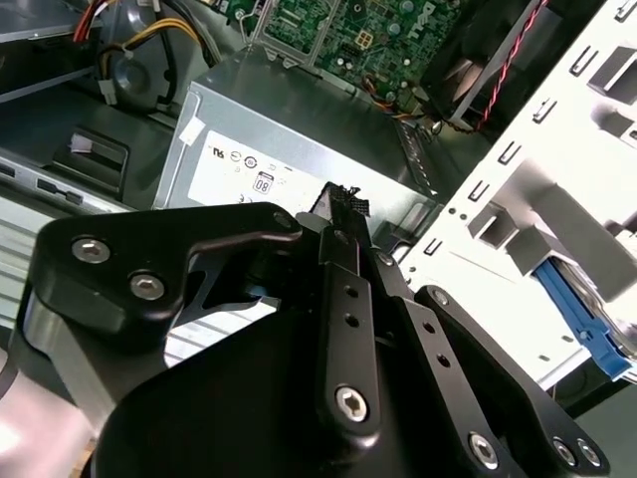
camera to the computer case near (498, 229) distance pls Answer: It's about 36 cm away.
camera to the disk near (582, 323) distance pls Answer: It's about 30 cm away.
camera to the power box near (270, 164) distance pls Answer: It's about 20 cm away.
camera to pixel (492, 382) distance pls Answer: It's about 9 cm away.
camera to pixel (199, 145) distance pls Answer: It's about 20 cm away.
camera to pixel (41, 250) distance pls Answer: It's about 7 cm away.
